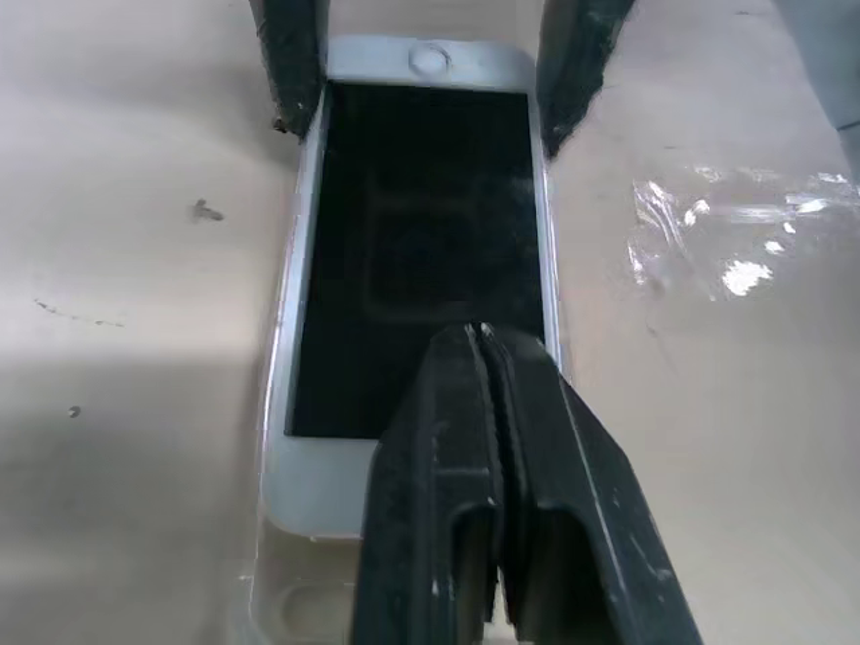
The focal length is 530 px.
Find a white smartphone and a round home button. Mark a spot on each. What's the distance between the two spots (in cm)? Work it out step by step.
White smartphone: at (422, 227), depth ~ 11.4 cm
Round home button: at (427, 59), depth ~ 12.8 cm
Difference across the image ~ 4.4 cm
Depth difference = 12.8 - 11.4 = 1.4 cm
Distance = sqrt(difference across the image**2 + depth difference**2) = sqrt(4.4**2 + 1.4**2) = 4.6 cm
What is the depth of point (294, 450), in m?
0.09
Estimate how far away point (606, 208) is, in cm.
13.4
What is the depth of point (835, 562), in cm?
9.6
